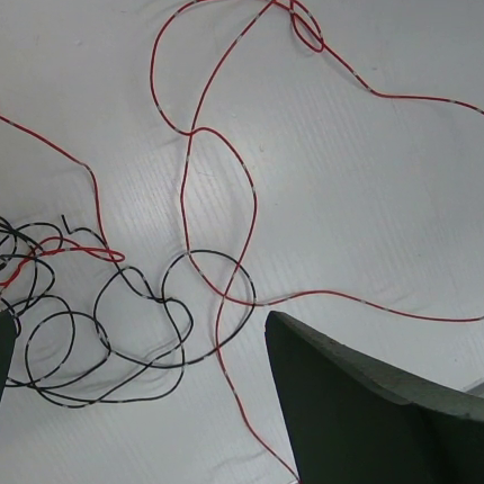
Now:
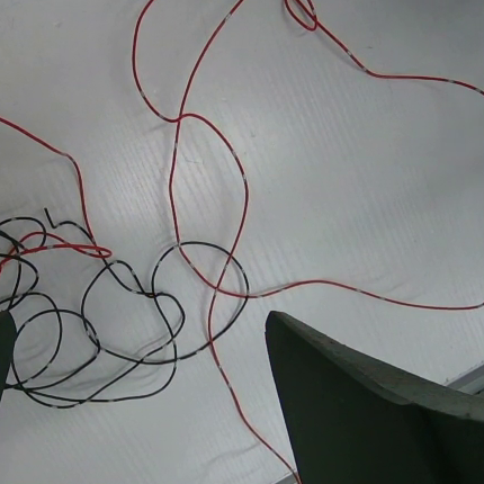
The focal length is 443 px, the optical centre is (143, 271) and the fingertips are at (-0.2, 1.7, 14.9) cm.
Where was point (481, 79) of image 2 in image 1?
[483, 101]
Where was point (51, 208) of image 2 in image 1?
[67, 215]
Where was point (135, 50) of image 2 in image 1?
[153, 66]
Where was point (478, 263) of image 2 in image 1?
[481, 277]
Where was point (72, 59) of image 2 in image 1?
[92, 74]
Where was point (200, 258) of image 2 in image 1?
[209, 266]
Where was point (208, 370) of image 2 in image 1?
[215, 376]
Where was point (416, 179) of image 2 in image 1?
[420, 195]
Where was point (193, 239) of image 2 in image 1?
[202, 247]
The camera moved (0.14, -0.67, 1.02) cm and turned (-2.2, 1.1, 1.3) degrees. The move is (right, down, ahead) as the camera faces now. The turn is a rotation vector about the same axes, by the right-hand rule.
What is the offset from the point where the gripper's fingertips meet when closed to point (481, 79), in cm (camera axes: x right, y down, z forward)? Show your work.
Match in image 1: (483, 101)
Lens distortion: small
With the camera's turn undone = (483, 101) rotated by (2.2, -1.1, -1.3) degrees = (471, 76)
Shift in x = 471 - 481 = -10 px
Pixels from centre = 471 - 143 = 328 px
Depth = (focal length × move right - pixels from centre × move ahead) / shift = (443 × 0.14 - 328 × 1.02) / (-10) = (62.02 - 334.56) / (-10) = -272.54 / (-10) = 27.3 cm
Right of the camera ≈ 21.1 cm
Down from the camera ≈ -12.0 cm
Offset = (right, down, depth) - fingertips = (21.1, -12.0, 27.3) - (-0.2, 1.7, 14.9) = (21.3, -13.7, 12.4) cm
If I closed now, would that point be between the fingertips? no
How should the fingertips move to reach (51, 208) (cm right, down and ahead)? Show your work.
Match in image 1: (67, 215)
Lens distortion: small
With the camera's turn undone = (67, 215) rotated by (2.2, -1.1, -1.3) degrees = (56, 199)
Shift in y = 199 - 208 = -9 px, too small to triangulate
Estimated depth ≈ 23.7 cm
Right of the camera = (x - centre x) × depth / focal length = (51 - 143) × 23.7 / 443 = -4.9 cm
Down from the camera = (y - centre y) × depth / focal length = (208 - 271) × 23.7 / 443 = -3.4 cm
Offset = (right, down, depth) - fingertips = (-4.9, -3.4, 23.7) - (-0.2, 1.7, 14.9) = (-4.7, -5.1, 8.8) cm
If I closed now, would that point be between the fingertips? no
